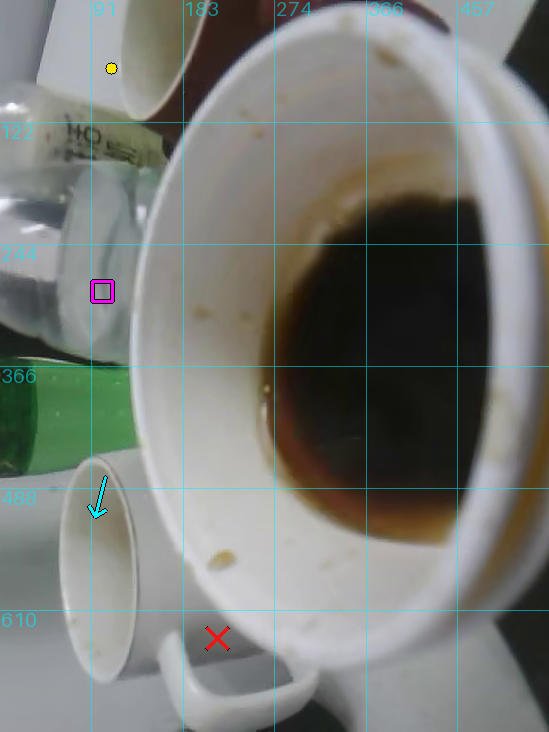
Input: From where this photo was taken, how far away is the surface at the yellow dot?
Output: ~468 mm
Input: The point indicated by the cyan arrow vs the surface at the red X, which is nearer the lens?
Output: the surface at the red X
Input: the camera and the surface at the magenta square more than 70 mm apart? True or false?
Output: true
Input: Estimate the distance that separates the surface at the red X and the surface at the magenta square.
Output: ~130 mm
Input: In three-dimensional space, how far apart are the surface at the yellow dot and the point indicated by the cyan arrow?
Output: ~385 mm
